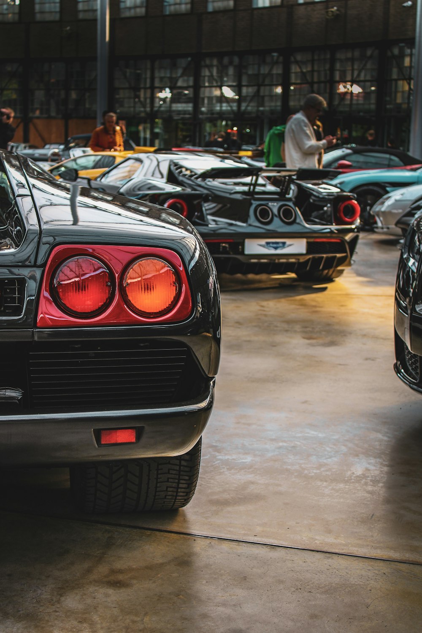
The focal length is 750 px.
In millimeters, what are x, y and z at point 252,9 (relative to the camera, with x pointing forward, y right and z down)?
(27422, 1537, -11225)

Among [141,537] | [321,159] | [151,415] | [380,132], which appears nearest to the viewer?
[151,415]

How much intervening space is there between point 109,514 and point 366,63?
25449 mm

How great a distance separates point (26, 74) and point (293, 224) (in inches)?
1161

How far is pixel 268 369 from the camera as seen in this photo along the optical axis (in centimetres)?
405

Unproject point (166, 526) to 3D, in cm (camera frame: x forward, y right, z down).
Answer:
(228, -14, 64)

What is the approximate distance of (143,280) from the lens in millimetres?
1827

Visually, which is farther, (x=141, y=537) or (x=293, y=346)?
(x=293, y=346)

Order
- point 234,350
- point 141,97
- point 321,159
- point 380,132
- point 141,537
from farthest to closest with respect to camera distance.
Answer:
point 141,97 > point 380,132 > point 321,159 > point 234,350 > point 141,537

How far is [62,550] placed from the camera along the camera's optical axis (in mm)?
2104

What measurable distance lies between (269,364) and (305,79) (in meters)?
24.5

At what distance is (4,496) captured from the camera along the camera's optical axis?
95.5 inches

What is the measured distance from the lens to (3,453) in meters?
1.76

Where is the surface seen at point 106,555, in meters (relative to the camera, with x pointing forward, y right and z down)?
(2.09, -0.29, 0.67)

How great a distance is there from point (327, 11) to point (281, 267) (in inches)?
866

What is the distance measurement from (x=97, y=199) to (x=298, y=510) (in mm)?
1173

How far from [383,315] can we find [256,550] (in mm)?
3633

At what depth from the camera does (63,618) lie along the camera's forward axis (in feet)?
5.86

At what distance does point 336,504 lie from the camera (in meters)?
2.46

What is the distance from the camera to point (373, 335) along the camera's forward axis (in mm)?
4902

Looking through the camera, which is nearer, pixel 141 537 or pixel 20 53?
pixel 141 537

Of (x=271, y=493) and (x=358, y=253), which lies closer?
(x=271, y=493)

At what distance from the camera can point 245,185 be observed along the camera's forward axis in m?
6.46
